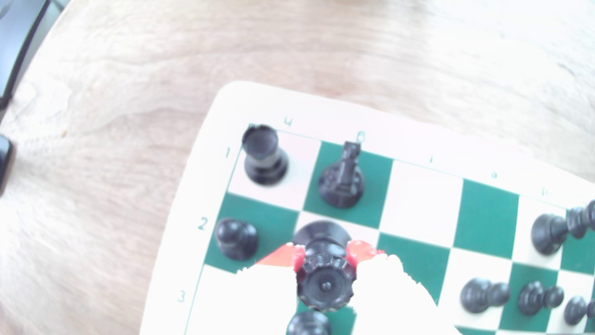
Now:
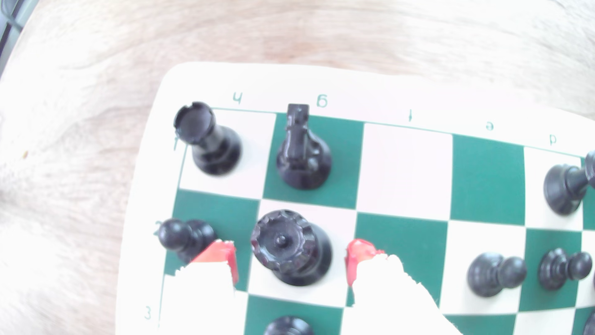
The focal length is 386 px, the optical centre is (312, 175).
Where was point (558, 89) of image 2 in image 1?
[556, 149]
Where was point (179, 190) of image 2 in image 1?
[228, 193]
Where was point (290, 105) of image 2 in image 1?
[346, 142]
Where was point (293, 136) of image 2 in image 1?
[346, 167]
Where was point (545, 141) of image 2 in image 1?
[538, 193]
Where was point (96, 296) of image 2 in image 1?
[128, 278]
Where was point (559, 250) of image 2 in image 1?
[537, 283]
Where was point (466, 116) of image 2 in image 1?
[475, 164]
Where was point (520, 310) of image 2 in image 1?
[499, 328]
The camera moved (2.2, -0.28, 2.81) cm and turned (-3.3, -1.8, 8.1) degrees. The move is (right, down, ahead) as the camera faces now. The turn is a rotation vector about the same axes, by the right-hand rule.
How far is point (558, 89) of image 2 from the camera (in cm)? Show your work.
Same point in image 1: (556, 149)
Lens distortion: too large to triangulate
Depth ≈ 15.6 cm
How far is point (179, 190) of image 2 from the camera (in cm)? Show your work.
Same point in image 1: (228, 193)
Lens distortion: too large to triangulate
Depth ≈ 15.4 cm
